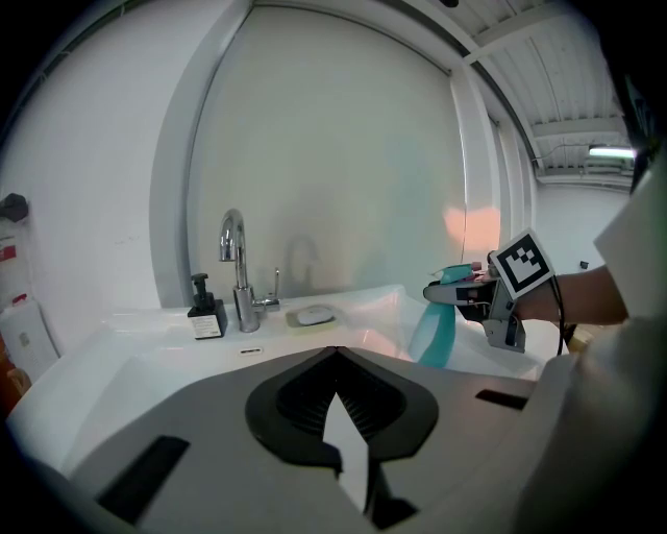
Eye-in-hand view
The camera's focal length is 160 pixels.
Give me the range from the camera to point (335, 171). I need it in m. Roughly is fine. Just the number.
0.54
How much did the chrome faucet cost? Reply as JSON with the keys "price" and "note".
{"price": null, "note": "The photo doesn't show what the faucet cost, so I can't tell."}
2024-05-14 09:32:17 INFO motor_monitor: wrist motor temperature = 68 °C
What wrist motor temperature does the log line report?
68 °C
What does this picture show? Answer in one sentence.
It shows a white sink with a chrome faucet, seen from a gripper-mounted camera, with another gripper device held out on the right near a teal object.
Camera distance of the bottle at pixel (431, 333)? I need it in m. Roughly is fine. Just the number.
0.24
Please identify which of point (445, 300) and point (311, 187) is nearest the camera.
point (445, 300)
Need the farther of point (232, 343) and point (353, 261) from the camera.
point (353, 261)
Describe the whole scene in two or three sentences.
A wide-angle view shows a white sink with a chrome faucet, a dark pump bottle and a soap dish beside it, in front of a pale panel. On the right, an arm extends a gripper device with a black-and-white square marker, next to something teal. A grey and black gripper fills the bottom of the view, and the walls and ceiling are white.
